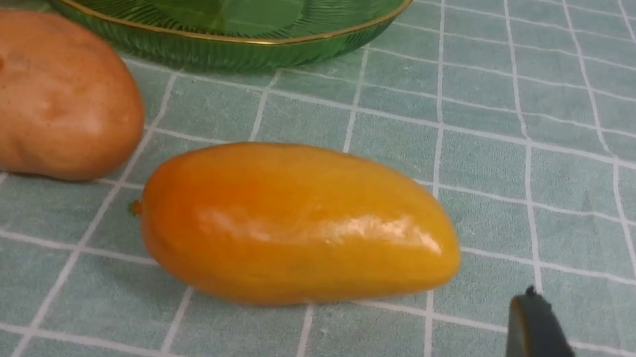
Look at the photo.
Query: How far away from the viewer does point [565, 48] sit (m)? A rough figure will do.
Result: 0.42 metres
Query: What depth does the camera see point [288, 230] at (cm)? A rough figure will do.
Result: 21 centimetres
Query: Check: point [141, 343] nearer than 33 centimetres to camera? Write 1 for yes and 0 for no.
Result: 1
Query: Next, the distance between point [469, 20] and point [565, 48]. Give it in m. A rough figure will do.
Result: 0.07 metres
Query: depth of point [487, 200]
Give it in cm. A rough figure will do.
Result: 30 centimetres
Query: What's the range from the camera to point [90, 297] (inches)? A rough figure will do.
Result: 9 inches
